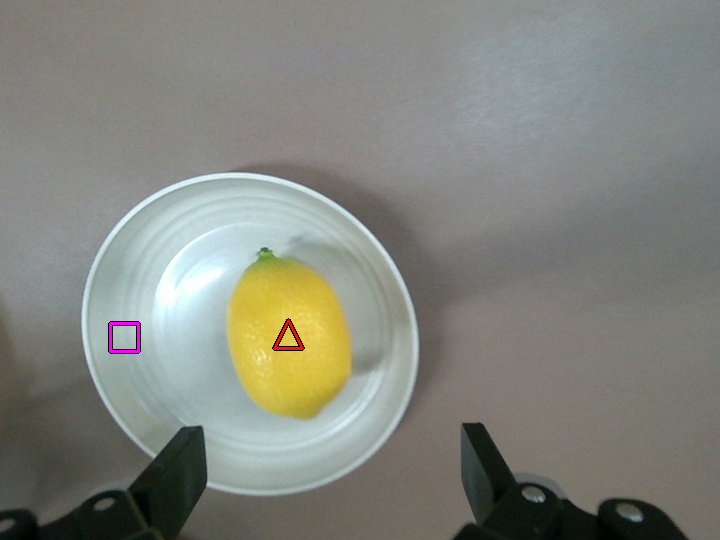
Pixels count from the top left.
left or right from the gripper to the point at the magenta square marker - Left
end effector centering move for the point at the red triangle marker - 24 millimeters left, 25 millimeters up
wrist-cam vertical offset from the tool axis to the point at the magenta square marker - 6 millimeters up
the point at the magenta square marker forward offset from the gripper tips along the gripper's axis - 111 millimeters
